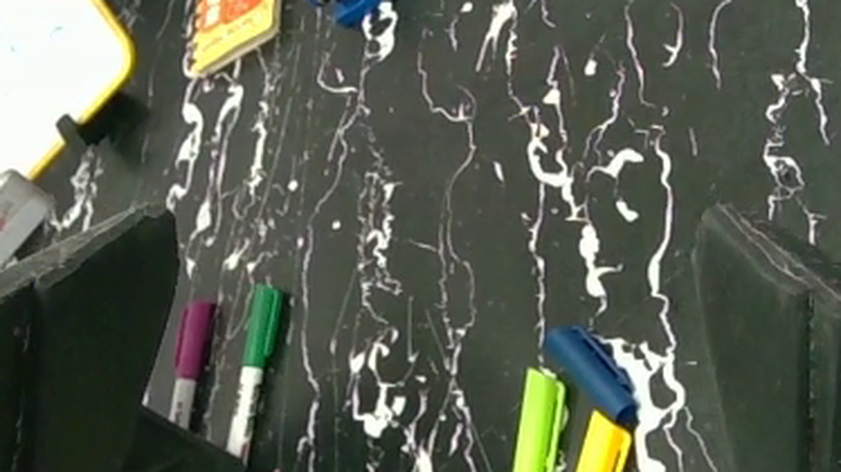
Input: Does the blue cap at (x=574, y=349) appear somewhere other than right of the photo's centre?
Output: No
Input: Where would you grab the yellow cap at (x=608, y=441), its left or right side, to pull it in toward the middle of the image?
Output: Left
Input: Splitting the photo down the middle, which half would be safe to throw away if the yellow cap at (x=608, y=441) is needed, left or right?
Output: Left
